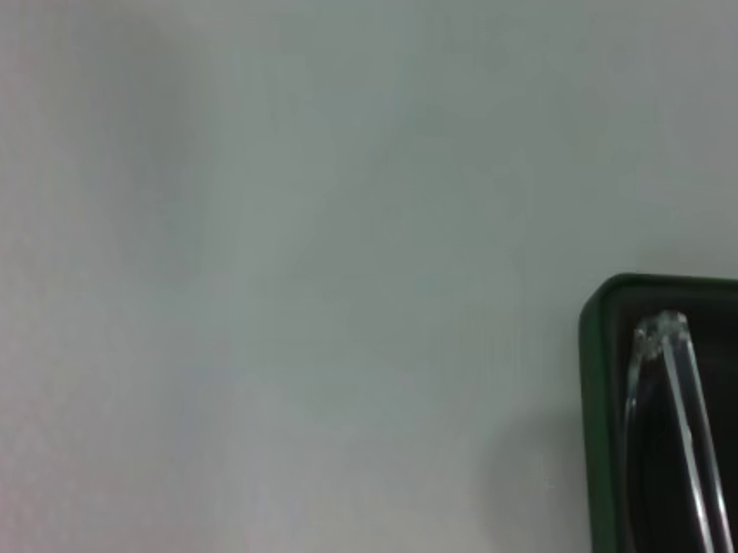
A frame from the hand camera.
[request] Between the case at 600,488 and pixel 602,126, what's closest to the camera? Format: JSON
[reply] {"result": "case at 600,488"}
